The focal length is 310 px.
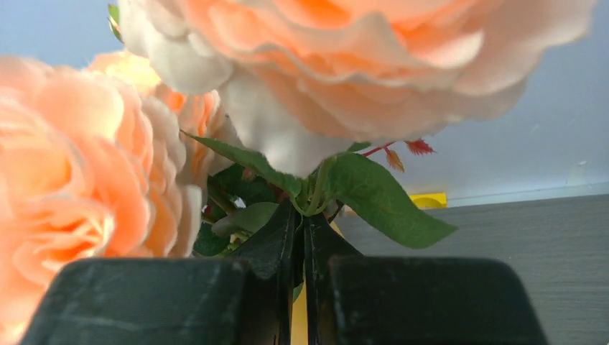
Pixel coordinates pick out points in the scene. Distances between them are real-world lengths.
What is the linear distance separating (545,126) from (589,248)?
17.3 cm

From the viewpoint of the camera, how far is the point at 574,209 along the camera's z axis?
457 mm

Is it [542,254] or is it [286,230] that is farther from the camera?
[542,254]

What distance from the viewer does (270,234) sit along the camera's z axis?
0.100m

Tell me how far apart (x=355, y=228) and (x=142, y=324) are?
0.558 meters

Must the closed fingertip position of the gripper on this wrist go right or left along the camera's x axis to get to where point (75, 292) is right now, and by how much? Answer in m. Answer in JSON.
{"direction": "left", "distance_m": 0.021}

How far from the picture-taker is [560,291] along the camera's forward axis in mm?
386

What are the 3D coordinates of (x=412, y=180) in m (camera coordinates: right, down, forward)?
(0.188, 0.013, 0.549)

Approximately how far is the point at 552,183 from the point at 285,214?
0.555 m

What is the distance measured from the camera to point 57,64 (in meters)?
0.516

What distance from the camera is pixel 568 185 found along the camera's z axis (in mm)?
491

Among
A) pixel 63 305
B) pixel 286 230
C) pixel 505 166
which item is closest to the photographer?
pixel 63 305

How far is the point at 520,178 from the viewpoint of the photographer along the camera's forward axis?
19.87 inches

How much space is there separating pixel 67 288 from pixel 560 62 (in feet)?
1.676

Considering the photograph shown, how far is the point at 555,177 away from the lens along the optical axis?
492 mm

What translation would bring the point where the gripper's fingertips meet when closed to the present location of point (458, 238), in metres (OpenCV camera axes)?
(0.243, 0.086, 0.337)

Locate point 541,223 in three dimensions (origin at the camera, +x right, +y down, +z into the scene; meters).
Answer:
(0.352, 0.074, 0.459)

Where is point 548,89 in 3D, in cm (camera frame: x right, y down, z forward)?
(32.0, -11.1, 40.6)

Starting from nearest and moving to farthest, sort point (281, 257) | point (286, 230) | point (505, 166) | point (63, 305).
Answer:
point (63, 305) → point (281, 257) → point (286, 230) → point (505, 166)

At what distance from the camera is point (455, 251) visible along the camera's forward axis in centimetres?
47.2

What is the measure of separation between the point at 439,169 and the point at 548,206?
16.7 centimetres

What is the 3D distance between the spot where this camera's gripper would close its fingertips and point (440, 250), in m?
0.408

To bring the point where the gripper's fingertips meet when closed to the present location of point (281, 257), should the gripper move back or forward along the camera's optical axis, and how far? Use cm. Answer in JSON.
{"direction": "back", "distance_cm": 6.8}

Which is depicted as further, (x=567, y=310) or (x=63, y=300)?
(x=567, y=310)

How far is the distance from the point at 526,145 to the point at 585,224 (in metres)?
0.135

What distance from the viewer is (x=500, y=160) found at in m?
0.491

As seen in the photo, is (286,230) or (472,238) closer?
(286,230)
